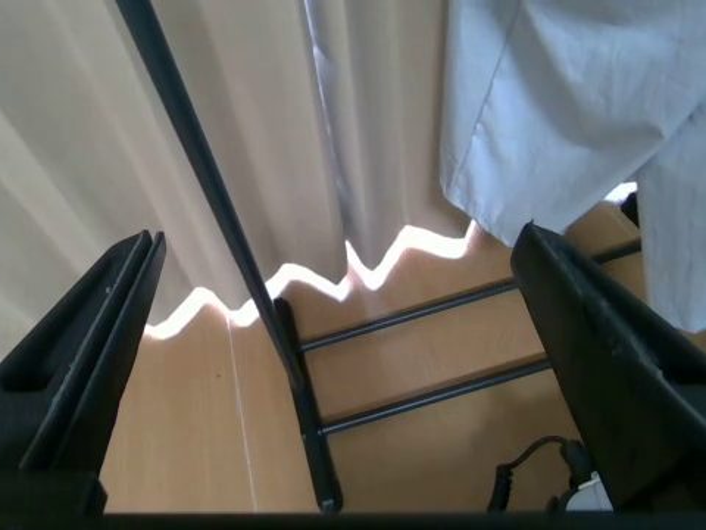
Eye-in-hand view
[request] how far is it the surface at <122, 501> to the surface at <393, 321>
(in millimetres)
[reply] 583mm
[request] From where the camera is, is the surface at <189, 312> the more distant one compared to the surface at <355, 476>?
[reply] yes
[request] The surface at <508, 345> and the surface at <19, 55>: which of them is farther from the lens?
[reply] the surface at <508, 345>
